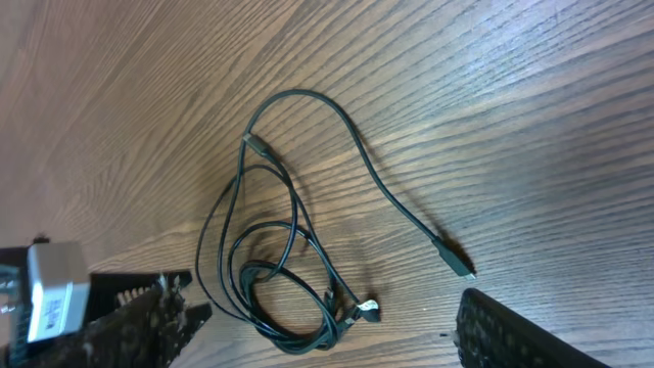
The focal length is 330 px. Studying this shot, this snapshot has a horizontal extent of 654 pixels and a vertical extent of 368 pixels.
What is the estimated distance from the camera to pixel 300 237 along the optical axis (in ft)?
1.04

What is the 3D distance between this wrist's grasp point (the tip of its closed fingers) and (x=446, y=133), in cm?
16.8

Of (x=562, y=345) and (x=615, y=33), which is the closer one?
(x=562, y=345)

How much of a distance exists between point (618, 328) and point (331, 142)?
0.734ft

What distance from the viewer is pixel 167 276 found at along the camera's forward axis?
283mm

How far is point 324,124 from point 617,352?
0.809 ft

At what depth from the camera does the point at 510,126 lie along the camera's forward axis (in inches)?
8.00

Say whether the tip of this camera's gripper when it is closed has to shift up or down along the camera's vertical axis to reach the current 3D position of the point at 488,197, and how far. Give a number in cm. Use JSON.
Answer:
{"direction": "up", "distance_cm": 2.5}

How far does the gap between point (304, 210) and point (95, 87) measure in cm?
35.7

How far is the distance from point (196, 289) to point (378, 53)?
0.37 m

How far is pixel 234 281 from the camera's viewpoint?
389 mm

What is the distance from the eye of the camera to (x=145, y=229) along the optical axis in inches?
18.46

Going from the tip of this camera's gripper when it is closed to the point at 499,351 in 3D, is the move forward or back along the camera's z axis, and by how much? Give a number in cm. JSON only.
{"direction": "back", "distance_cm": 1.9}

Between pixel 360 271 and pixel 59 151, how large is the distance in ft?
1.85

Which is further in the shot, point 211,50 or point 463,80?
point 211,50

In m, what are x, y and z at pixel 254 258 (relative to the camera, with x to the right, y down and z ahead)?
(-0.075, 0.082, 0.360)

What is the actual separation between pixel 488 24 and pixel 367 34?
79 mm

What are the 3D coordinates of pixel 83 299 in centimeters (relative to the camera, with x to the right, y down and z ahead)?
(-13.7, 6.6, 18.7)

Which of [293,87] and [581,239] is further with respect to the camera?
[293,87]

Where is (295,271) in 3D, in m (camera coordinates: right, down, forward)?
(-0.028, 0.089, 0.332)

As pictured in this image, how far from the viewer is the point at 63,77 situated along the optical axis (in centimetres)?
48.3

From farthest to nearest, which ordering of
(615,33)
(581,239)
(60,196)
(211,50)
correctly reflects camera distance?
(60,196) → (211,50) → (581,239) → (615,33)

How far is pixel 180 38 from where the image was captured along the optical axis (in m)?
0.34

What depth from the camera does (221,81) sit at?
1.050 ft

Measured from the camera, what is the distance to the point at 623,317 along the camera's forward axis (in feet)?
0.65

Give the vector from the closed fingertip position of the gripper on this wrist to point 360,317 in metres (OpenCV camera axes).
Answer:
(0.033, 0.089, 0.208)

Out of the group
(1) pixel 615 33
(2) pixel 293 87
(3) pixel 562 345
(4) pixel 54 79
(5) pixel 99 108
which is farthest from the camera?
(4) pixel 54 79
